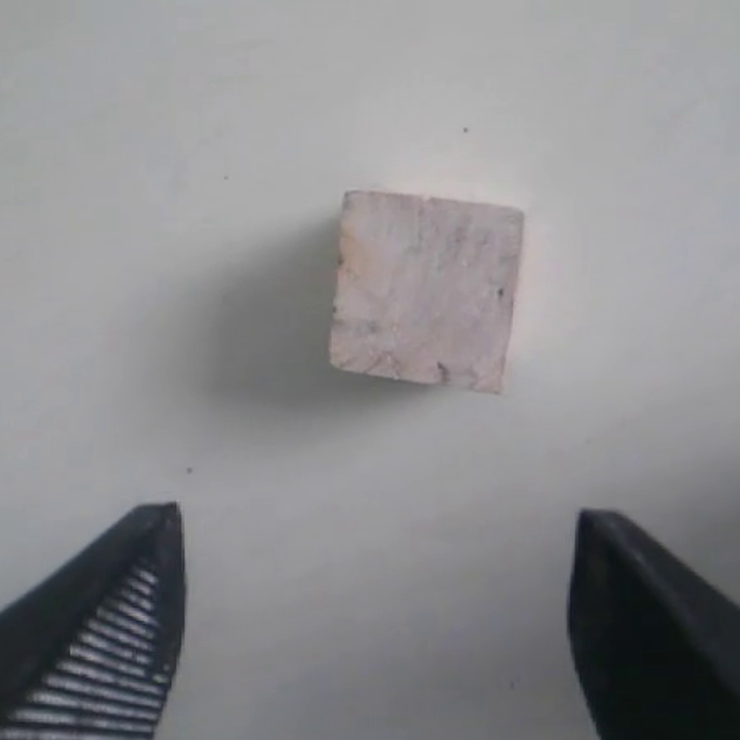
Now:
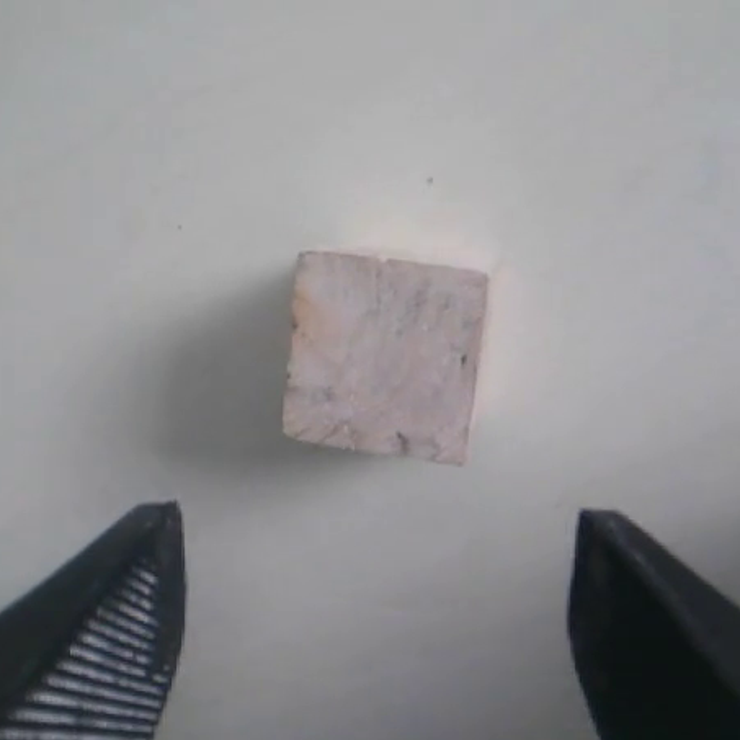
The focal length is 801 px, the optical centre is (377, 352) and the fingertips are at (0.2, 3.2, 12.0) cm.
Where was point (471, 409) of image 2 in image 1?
[507, 340]
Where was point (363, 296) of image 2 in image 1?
[406, 233]
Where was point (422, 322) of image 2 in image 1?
[461, 258]
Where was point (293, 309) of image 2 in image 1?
[339, 246]
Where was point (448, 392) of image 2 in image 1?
[486, 324]
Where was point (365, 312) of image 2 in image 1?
[407, 249]
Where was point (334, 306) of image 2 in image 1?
[378, 243]
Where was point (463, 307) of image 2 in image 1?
[500, 244]
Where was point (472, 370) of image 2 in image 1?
[509, 303]
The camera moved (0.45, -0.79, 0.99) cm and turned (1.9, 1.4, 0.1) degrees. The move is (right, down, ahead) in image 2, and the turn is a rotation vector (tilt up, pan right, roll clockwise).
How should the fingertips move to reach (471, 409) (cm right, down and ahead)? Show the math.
Same point in image 1: (507, 340)
Lens distortion: small
Without the rotation = (507, 340) rotated by (-1.9, -1.4, -0.1) degrees = (487, 366)
Shift in y = 366 − 409 = -43 px
Pixels from centre = 366 − 352 = 14 px
Depth = (focal length × move down − pixels from centre × move ahead) ÷ shift = (801 × (-0.79) − 14 × 0.99) ÷ (-43) = (-632.79 − 13.86) ÷ (-43) = -646.65 ÷ (-43) = 15.0 cm
Right of the camera = (x − centre x) × depth ÷ focal length = (471 − 377) × 15.0 ÷ 801 = 1.8 cm
Down from the camera = (y − centre y) × depth ÷ focal length = (409 − 352) × 15.0 ÷ 801 = 1.1 cm
From the fingertips = (right, down, depth) − fingertips = (1.8, 1.1, 15.0) − (0.2, 3.2, 12.0) = (1.6, -2.1, 3.0) cm
Between the fingers? no
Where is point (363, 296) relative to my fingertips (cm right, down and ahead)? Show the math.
Same point in image 1: (406, 233)
Lens distortion: small
Without the rotation = (406, 233) rotated by (-1.9, -1.4, -0.1) degrees = (386, 260)
Shift in y = 260 − 296 = -36 px
Pixels from centre = 260 − 352 = -92 px
Depth = (focal length × move down − pixels from centre × move ahead) ÷ shift = (801 × (-0.79) − (-92) × 0.99) ÷ (-36) = (-632.79 − (-91.08)) ÷ (-36) = -541.71 ÷ (-36) = 15.0 cm
Right of the camera = (x − centre x) × depth ÷ focal length = (363 − 377) × 15.0 ÷ 801 = -0.3 cm
Down from the camera = (y − centre y) × depth ÷ focal length = (296 − 352) × 15.0 ÷ 801 = -1.0 cm
From the fingertips = (right, down, depth) − fingertips = (-0.3, -1.0, 15.0) − (0.2, 3.2, 12.0) = (-0.5, -4.2, 3.0) cm
Between the fingers? no
